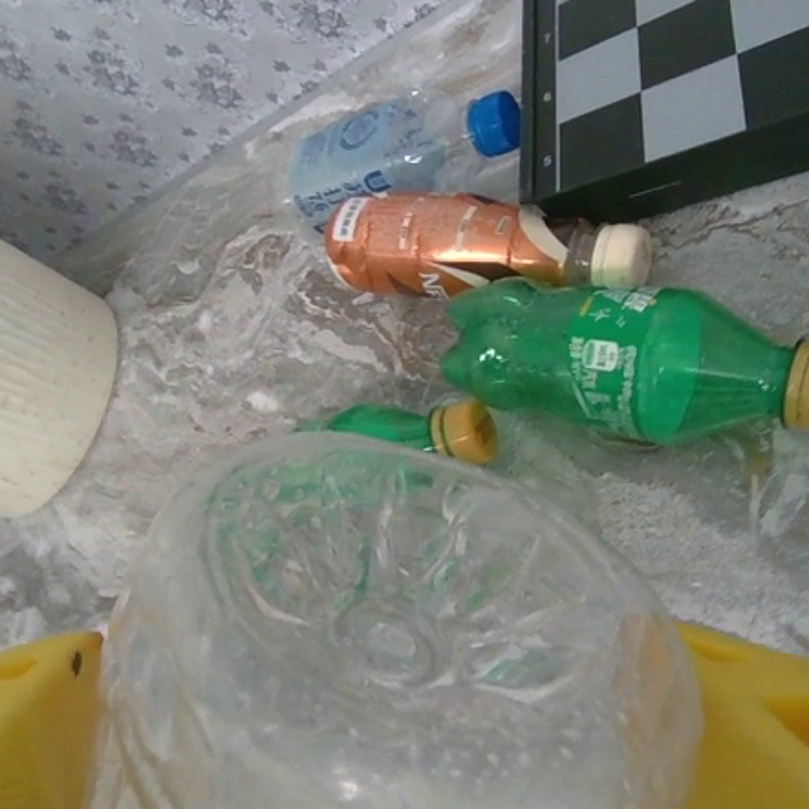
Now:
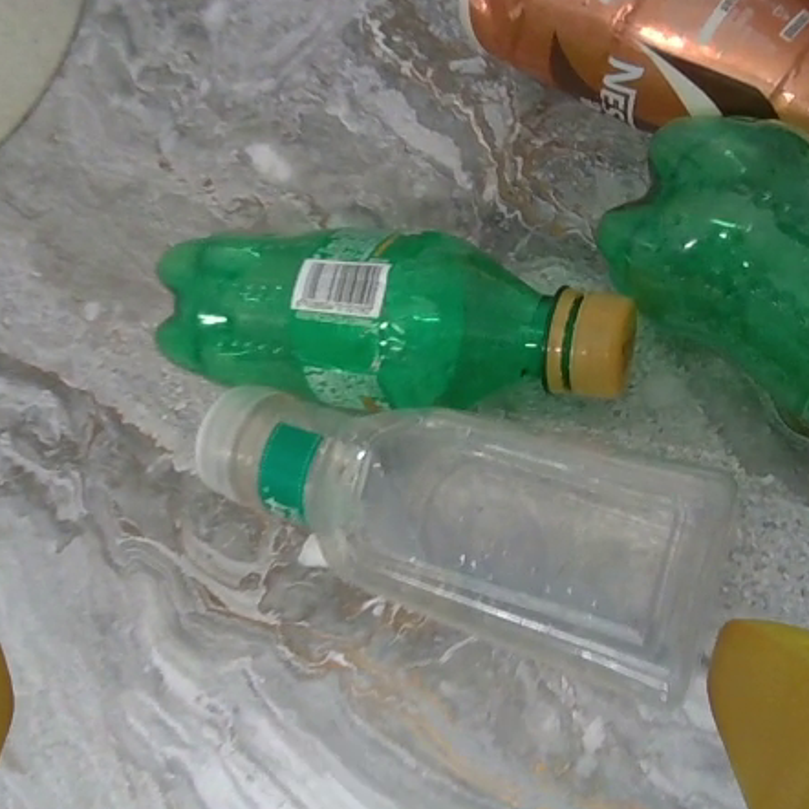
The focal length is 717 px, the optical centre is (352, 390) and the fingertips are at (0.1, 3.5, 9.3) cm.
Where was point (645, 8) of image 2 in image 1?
[423, 244]
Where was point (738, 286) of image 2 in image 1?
[511, 371]
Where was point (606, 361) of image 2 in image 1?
[469, 440]
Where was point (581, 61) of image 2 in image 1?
[407, 280]
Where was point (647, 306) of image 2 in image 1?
[490, 402]
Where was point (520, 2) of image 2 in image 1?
[362, 262]
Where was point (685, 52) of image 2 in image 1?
[453, 258]
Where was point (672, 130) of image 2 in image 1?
[458, 301]
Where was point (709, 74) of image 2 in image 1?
[471, 264]
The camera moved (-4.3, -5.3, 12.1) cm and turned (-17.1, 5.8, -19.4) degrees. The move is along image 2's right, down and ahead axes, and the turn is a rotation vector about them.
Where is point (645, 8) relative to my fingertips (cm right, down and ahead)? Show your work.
Same point in image 1: (423, 244)
Lens distortion: small
With the camera's turn undone = (423, 244) rotated by (17.1, -5.8, 19.4) degrees = (442, 30)
Parallax in x = 442 - 645 = -203 px
Pixels from centre = 442 - 352 = 90 px
Depth = (focal length * move right - pixels from centre * move ahead) / parallax = (717 * (-4.3) - 90 * 12.1) / (-203) = (-3083.1 - 1089) / (-203) = -4172.1 / (-203) = 20.6 cm
Right of the camera: about 8.5 cm
Down from the camera: about -11.2 cm
Offset = (right, down, depth) - fingertips = (8.5, -11.2, 20.6) - (0.1, 3.5, 9.3) = (8.4, -14.7, 11.3) cm
Between the fingers? no
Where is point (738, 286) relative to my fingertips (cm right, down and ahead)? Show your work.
Same point in image 1: (511, 371)
Lens distortion: small
With the camera's turn undone = (511, 371) rotated by (17.1, -5.8, 19.4) degrees = (476, 200)
Parallax in x = 476 - 738 = -262 px
Pixels from centre = 476 - 352 = 124 px
Depth = (focal length * move right - pixels from centre * move ahead) / parallax = (717 * (-4.3) - 124 * 12.1) / (-262) = (-3083.1 - 1500.4) / (-262) = -4583.5 / (-262) = 17.5 cm
Right of the camera = (x - centre x) * depth / focal length = (738 - 352) * 17.5 / 717 = 9.4 cm
Down from the camera = (y - centre y) * depth / focal length = (286 - 390) * 17.5 / 717 = -2.5 cm
Offset = (right, down, depth) - fingertips = (9.4, -2.5, 17.5) - (0.1, 3.5, 9.3) = (9.3, -6.0, 8.2) cm
Between the fingers? no
